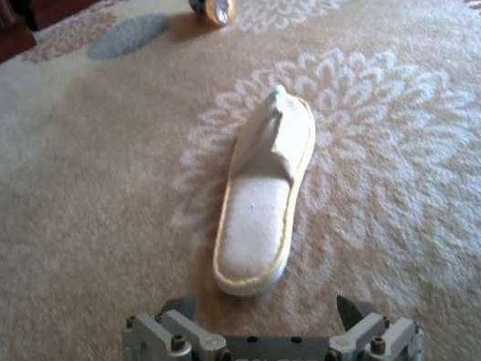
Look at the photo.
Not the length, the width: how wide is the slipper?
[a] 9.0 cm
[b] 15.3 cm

a

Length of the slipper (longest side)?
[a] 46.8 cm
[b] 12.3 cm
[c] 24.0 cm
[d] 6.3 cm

c

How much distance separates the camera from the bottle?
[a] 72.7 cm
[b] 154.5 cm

a

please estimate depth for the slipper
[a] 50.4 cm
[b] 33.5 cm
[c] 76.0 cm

b

